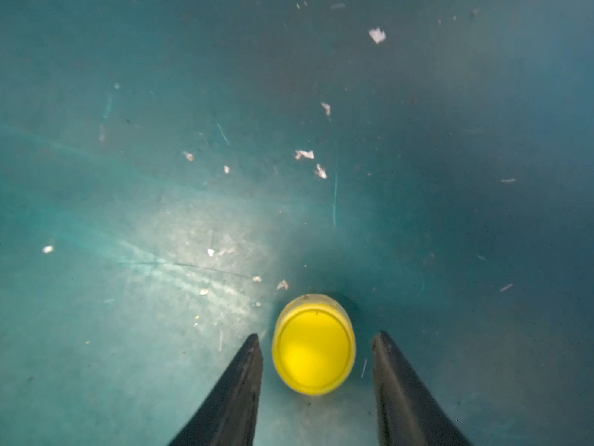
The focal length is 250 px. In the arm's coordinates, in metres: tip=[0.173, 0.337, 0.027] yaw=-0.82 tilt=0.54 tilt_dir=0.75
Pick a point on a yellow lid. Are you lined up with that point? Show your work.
Yellow lid: pixel (313, 344)
Where the gripper would land: (313, 352)
Error right in the image ≈ 0.000 m
Error up in the image ≈ 0.003 m
Image right, in the arm's axes = (cos(yaw), sin(yaw)) = (cos(-0.82), sin(-0.82)) = (0.682, -0.731)
Image up, in the arm's axes = (-sin(yaw), cos(yaw)) = (0.731, 0.682)
Move = error right × image right + error up × image up = 0.000 × (0.682, -0.731) + 0.003 × (0.731, 0.682) = (0.002, 0.002) m
Goal = tip + move = (0.173, 0.337) + (0.002, 0.002) = (0.175, 0.339) m
Distance to move = √(0.002² + 0.002²) = 0.003 m
Lined up (within 0.02 m)? 0.003 < 0.02, so yes
